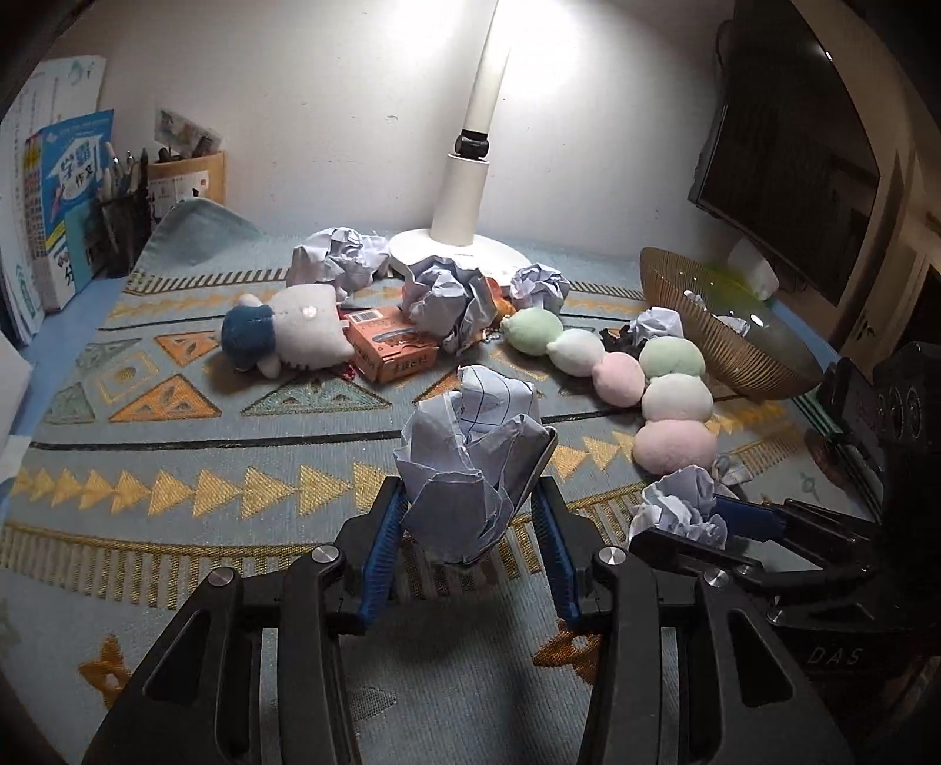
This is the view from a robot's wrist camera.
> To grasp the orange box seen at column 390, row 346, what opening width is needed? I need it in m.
0.04 m wide.
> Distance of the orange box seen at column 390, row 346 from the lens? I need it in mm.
It's roughly 206 mm from the lens.
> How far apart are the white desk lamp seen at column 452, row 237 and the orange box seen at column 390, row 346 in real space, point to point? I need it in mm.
That's roughly 216 mm.
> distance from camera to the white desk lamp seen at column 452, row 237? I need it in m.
The camera is 0.37 m from the white desk lamp seen at column 452, row 237.
